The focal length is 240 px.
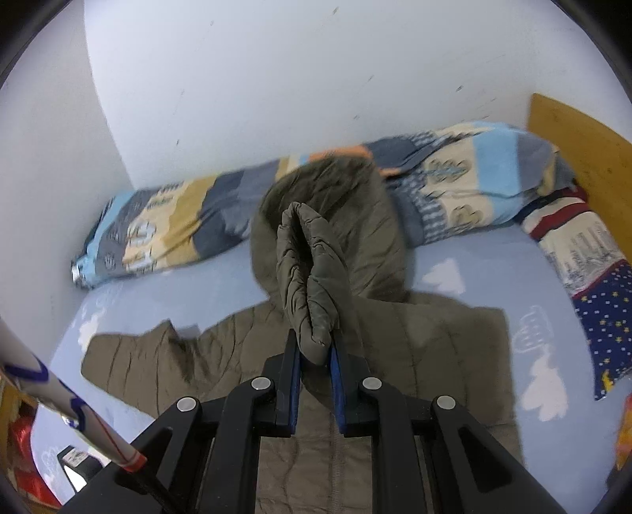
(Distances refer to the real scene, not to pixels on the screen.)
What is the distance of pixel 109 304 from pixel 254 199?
1.837ft

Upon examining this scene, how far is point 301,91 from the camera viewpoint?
0.677m

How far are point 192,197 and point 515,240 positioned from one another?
3.021ft

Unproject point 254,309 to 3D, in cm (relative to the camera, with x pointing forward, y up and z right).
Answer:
(43.2, -6.7, -10.5)

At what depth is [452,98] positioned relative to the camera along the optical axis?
62.4 centimetres

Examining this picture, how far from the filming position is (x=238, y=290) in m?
0.509

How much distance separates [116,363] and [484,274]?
81.4 cm

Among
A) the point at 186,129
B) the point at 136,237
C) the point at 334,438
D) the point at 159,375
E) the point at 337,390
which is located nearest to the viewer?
the point at 337,390

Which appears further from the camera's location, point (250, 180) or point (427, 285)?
point (250, 180)

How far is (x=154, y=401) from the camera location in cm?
28.6

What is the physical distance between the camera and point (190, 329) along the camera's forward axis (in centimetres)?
44.9

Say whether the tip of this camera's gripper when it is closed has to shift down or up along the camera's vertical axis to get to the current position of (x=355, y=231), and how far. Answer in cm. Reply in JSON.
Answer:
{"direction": "up", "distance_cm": 11.4}

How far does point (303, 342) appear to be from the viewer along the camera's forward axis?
0.338 ft

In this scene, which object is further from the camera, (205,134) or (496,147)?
(205,134)

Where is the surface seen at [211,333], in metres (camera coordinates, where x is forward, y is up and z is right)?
(0.409, -0.112, -0.183)

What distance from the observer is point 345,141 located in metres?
0.810

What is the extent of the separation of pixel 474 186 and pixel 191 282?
2.352 feet

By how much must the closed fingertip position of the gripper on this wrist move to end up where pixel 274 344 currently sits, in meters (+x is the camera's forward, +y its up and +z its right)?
(0.237, -0.076, -0.059)

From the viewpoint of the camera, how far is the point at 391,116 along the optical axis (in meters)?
0.723

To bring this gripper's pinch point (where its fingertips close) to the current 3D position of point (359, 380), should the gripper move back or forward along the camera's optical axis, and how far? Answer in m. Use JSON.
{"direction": "back", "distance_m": 0.050}

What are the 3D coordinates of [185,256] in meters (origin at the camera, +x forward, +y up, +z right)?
(0.572, 0.042, -0.329)

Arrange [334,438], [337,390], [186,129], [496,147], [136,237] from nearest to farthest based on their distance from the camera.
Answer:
[337,390]
[334,438]
[496,147]
[136,237]
[186,129]

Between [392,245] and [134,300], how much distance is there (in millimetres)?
655

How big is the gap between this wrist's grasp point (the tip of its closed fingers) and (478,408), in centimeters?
27.1

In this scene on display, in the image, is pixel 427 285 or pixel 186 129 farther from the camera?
pixel 186 129

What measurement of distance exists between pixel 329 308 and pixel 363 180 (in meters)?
0.354

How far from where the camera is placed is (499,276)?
1.327 ft
